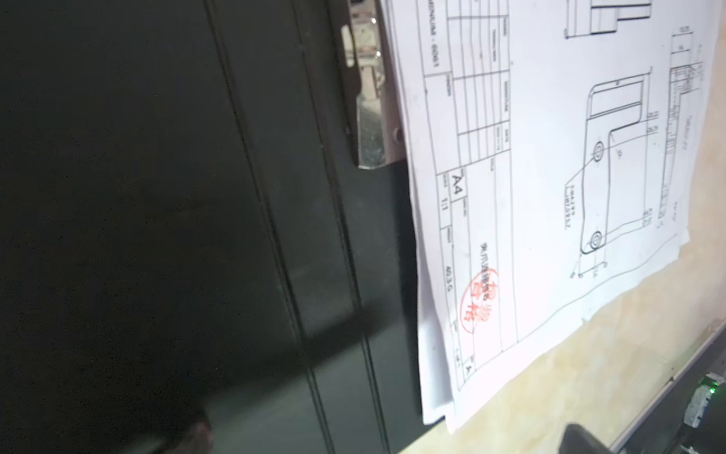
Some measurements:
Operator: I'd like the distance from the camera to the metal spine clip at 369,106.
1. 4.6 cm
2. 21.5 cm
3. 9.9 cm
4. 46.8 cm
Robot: 3
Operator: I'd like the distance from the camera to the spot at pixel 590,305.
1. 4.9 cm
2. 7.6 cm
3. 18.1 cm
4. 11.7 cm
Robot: 3
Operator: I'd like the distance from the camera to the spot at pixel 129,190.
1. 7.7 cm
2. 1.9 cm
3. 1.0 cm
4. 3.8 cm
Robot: 1
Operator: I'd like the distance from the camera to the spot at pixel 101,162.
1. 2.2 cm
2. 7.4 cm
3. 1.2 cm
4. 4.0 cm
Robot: 2
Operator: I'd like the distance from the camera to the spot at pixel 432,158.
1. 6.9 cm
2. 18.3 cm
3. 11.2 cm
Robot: 3
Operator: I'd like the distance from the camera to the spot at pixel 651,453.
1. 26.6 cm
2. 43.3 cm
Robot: 1
